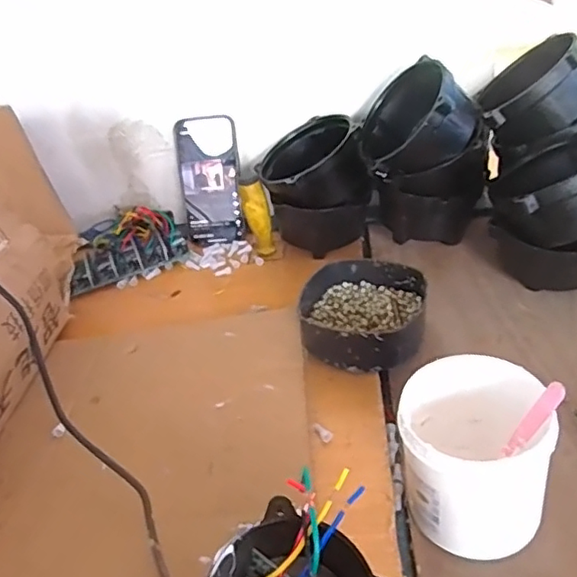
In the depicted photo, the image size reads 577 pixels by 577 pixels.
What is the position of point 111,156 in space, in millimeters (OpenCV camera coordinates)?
(-244, -181, 803)

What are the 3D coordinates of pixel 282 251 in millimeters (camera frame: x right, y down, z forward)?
(-8, -48, 757)

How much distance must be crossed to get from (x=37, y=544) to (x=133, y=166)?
520 millimetres

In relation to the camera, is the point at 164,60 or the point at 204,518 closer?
the point at 204,518

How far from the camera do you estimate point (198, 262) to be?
76.0cm

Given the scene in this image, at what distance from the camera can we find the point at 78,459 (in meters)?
0.505

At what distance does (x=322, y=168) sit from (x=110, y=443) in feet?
1.207

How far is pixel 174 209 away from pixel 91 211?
11.6 cm

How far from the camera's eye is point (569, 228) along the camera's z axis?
547 mm

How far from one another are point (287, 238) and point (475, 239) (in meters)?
0.238

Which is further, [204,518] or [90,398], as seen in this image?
[90,398]

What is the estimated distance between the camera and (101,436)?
0.517m

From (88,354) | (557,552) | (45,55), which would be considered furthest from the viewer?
(45,55)

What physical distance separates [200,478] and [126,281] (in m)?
0.344

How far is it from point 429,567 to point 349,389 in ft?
0.557

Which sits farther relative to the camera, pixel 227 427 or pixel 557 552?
pixel 227 427

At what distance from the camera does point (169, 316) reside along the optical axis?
2.185 feet

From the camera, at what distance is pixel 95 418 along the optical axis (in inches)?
21.19

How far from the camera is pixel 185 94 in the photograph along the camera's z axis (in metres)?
0.984

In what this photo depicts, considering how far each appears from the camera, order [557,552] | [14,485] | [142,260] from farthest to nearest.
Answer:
[142,260]
[14,485]
[557,552]

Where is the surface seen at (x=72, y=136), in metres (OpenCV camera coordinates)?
(-0.290, -0.204, 0.786)

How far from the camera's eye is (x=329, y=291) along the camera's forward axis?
62.8 cm

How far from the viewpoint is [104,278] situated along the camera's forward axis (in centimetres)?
74.4
